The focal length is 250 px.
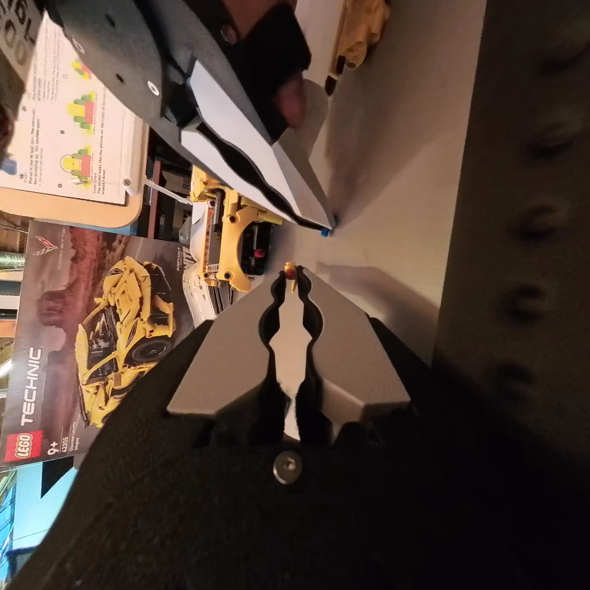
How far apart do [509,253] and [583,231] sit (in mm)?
14

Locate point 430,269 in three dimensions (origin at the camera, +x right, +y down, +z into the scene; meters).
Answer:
(0.059, -0.011, 0.108)

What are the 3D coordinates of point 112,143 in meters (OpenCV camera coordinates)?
(-0.308, -0.256, 0.418)

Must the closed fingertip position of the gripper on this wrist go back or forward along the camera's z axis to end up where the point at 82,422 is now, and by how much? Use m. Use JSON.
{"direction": "forward", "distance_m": 0.260}

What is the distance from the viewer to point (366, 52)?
144 mm

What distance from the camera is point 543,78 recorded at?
66 millimetres

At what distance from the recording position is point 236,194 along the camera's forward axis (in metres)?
0.202

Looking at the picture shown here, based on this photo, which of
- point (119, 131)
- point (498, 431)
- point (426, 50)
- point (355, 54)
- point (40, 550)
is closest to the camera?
point (40, 550)

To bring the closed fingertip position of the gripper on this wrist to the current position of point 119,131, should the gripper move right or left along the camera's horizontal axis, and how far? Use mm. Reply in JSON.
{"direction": "left", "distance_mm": 297}

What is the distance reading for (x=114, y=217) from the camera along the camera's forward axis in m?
0.433

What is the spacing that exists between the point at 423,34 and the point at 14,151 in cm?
59.8

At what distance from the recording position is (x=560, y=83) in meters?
0.063

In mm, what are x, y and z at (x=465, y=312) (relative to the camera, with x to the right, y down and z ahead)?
(54, 5, 79)

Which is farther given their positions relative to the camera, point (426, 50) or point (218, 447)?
point (426, 50)

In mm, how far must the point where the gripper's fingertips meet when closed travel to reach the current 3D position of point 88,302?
453

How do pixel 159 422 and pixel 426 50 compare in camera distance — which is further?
pixel 426 50

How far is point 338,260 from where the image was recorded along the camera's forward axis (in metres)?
0.159

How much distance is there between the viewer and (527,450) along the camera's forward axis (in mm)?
63

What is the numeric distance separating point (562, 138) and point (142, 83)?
16.2 centimetres

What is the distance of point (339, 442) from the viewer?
5.7cm

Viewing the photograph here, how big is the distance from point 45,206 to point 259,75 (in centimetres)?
51.1

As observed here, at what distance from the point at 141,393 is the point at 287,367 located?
143mm

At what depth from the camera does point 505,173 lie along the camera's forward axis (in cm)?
7.2

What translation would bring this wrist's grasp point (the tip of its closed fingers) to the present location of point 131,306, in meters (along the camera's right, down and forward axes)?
(-0.303, 0.036, 0.306)

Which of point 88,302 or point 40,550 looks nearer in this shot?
point 40,550

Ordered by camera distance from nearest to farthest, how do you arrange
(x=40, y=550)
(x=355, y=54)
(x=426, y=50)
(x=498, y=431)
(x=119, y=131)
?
(x=40, y=550), (x=498, y=431), (x=426, y=50), (x=355, y=54), (x=119, y=131)
